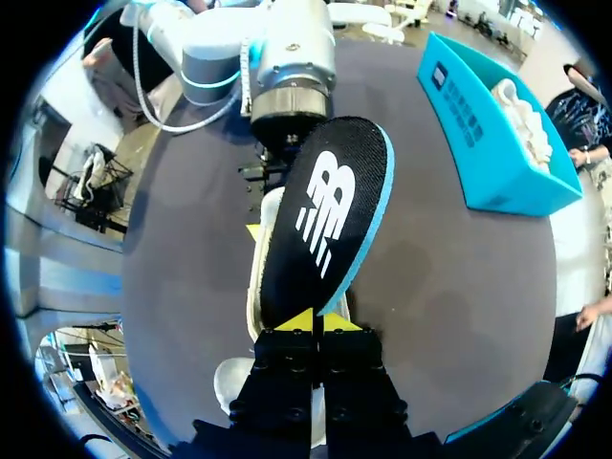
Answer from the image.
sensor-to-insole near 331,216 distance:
9.6 cm
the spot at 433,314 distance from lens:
22.3 cm
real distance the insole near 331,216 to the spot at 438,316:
23.2 cm
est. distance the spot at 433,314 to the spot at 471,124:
28.5 cm
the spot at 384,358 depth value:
21.4 cm
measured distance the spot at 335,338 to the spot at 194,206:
30.1 cm
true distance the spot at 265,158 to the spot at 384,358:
28.0 cm
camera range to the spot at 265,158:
20.1 cm
